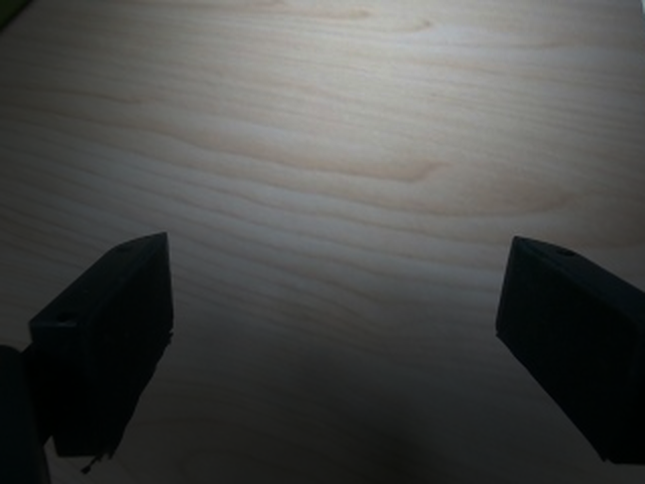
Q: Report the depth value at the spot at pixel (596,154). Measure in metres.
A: About 0.187m.
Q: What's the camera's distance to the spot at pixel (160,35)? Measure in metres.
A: Close to 0.220m.
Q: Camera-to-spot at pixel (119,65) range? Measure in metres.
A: 0.207m from the camera.
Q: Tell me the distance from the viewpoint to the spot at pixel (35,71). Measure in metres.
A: Somewhere near 0.202m.
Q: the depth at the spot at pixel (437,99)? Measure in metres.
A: Close to 0.201m.
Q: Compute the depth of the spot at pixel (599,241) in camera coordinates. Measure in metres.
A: 0.165m or so.
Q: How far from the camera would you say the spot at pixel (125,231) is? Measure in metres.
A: The spot at pixel (125,231) sits about 0.158m away.
